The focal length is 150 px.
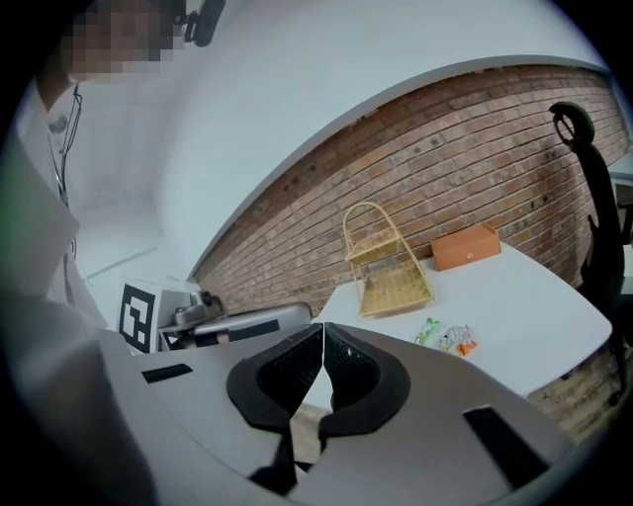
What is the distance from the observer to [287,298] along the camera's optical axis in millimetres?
1077

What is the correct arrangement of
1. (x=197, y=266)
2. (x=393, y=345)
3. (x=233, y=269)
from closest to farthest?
(x=393, y=345), (x=233, y=269), (x=197, y=266)

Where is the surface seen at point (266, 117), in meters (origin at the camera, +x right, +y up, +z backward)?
(-0.265, 0.631, -0.538)

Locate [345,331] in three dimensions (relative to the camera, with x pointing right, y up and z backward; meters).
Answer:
(0.016, -0.056, -0.095)

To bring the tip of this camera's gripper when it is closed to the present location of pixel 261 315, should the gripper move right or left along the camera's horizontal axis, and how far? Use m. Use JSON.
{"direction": "left", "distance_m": 0.046}

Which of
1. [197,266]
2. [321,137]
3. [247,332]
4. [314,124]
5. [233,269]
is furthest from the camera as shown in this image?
[197,266]

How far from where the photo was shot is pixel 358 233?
2.314 feet

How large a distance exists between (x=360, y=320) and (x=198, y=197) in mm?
1377

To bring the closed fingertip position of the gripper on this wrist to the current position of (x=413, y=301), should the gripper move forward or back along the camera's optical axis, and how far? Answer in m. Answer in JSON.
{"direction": "forward", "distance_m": 0.239}

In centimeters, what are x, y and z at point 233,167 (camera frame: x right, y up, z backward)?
(-50.3, 47.3, -70.8)

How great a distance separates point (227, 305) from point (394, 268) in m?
1.94

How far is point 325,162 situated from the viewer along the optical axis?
654 mm

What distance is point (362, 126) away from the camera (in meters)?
0.53

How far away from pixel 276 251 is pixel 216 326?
0.89 metres

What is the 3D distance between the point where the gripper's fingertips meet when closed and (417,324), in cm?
36.7

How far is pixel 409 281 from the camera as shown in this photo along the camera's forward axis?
19.32 inches

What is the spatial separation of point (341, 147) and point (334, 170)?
11.1cm

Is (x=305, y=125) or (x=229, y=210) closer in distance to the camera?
(x=305, y=125)

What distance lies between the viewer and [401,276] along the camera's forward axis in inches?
21.49

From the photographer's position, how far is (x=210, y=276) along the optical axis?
1608mm

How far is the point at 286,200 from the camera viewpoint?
811mm

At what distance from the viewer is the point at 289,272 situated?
0.97 m

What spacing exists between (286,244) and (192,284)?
2.23m

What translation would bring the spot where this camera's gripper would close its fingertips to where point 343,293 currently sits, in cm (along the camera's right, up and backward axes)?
(11.2, -16.0, -62.2)

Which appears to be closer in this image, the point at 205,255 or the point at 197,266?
the point at 205,255

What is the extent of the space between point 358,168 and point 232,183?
0.69 metres

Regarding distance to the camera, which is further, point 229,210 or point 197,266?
point 197,266
